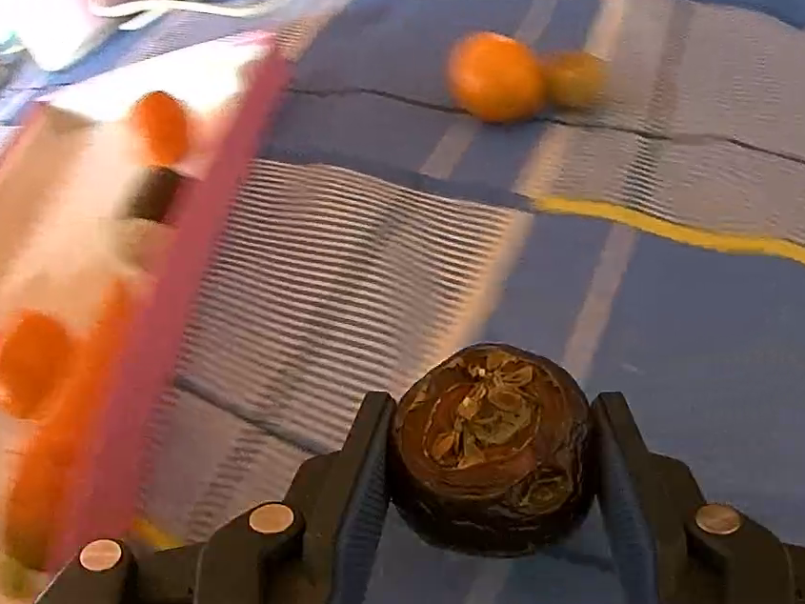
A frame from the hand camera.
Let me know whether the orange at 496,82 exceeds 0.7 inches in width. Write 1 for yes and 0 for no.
1
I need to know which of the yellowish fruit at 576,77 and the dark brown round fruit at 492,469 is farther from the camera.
yellowish fruit
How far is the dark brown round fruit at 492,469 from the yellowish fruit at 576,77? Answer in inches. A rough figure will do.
7
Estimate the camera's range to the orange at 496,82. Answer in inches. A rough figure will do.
9
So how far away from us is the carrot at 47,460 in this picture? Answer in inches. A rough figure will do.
5
